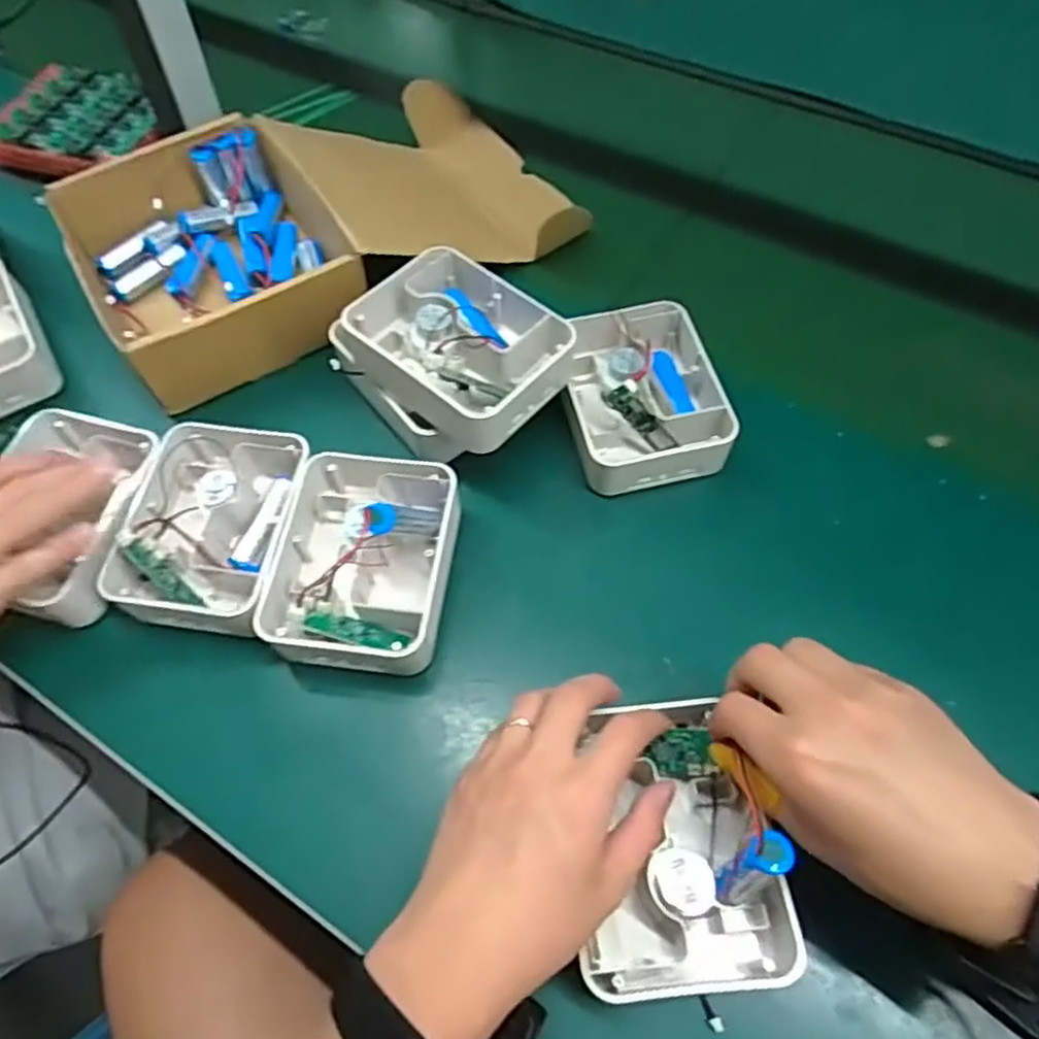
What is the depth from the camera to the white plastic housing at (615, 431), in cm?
51.2
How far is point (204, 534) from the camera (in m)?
0.446
